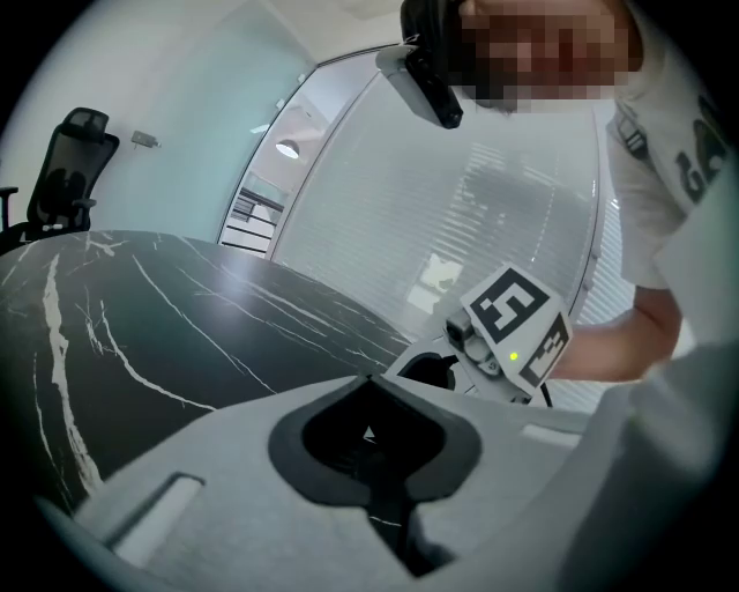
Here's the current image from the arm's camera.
The range from the camera to the spot at x=394, y=356 is 320 mm.
The range from the camera to the spot at x=288, y=141 is 1475 mm.
The spot at x=321, y=212 has a depth from the camera of 645 mm.
The distance of the spot at x=426, y=211 from the spot at x=321, y=212 is about 405 mm.
The Euclidean distance from the spot at x=419, y=261 to the spot at x=288, y=141 measures 2172 mm.
Measured from the camera, the closer of the spot at x=251, y=185 and the spot at x=419, y=261 is the spot at x=419, y=261.
Seen from the camera, the spot at x=479, y=182 lies at a depth of 411 mm.
The direct distance between the spot at x=251, y=185 and the spot at x=479, y=182 works out to 2051 mm.
